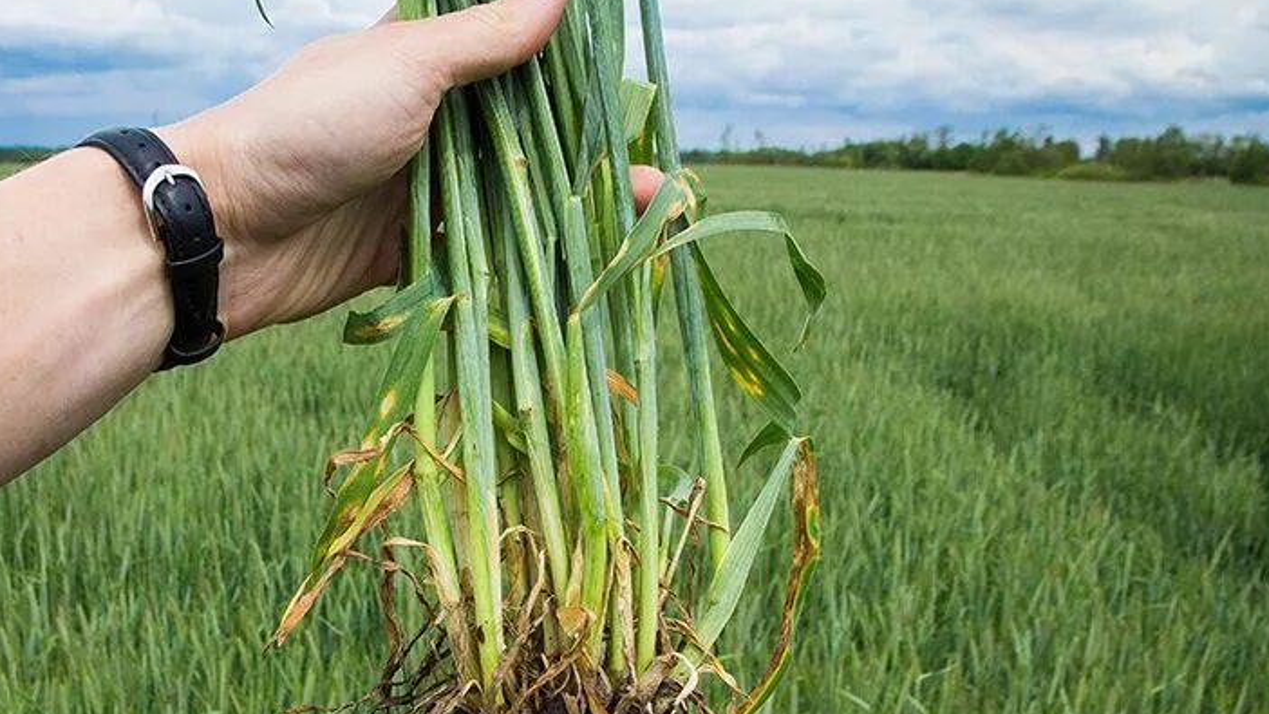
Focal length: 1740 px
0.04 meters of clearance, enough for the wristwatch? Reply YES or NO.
YES
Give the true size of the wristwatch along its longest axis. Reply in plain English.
The physical length of the wristwatch comes to roughly 0.06 meters.
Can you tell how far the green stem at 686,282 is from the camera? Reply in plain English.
The distance between the lens and the green stem at 686,282 is 0.47 meters.
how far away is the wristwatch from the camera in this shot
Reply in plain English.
Along the camera's viewing axis, the wristwatch is 0.47 meters out.
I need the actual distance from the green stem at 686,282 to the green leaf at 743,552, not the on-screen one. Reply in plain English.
The direct distance between the green stem at 686,282 and the green leaf at 743,552 works out to 0.07 meters.
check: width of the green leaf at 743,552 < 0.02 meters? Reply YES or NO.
YES
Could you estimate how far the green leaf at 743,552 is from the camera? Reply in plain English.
In this image, the depth of the green leaf at 743,552 is roughly 0.48 meters.
